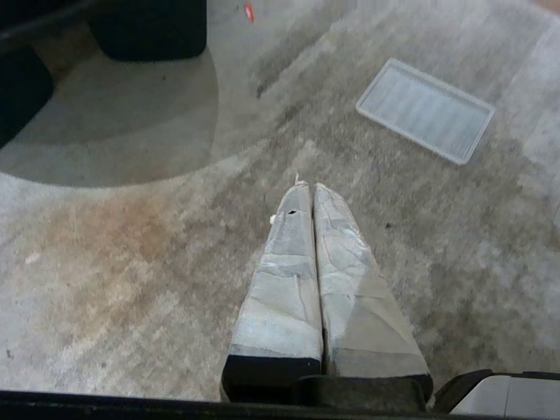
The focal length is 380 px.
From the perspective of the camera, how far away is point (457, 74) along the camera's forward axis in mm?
918

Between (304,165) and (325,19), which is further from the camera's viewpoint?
(325,19)

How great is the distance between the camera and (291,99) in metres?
0.877

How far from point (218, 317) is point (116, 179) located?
1.194ft

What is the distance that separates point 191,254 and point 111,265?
15.3 centimetres

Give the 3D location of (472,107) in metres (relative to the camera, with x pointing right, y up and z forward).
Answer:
(0.440, 0.235, 0.872)

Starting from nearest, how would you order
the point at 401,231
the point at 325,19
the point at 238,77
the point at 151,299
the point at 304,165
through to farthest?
the point at 151,299, the point at 401,231, the point at 304,165, the point at 238,77, the point at 325,19

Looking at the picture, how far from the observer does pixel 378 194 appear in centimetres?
77.9

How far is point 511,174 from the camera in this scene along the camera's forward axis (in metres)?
0.805

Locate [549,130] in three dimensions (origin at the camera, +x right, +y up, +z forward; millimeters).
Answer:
(606, 179, 855)

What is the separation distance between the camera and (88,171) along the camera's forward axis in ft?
2.597

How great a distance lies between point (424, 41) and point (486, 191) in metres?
0.434

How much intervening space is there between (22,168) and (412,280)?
831mm

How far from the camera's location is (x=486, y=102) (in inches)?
34.75

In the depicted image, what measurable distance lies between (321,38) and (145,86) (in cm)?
45.1

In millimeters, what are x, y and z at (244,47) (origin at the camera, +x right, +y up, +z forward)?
(-89, 405, 944)

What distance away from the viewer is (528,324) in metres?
0.677

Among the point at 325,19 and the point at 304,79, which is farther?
the point at 325,19

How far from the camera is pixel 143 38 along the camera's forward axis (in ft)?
2.798

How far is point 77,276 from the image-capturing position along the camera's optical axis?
69.8cm

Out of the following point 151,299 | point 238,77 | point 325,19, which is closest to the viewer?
point 151,299

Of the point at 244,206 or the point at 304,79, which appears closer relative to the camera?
the point at 244,206

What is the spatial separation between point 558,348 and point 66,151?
1035mm
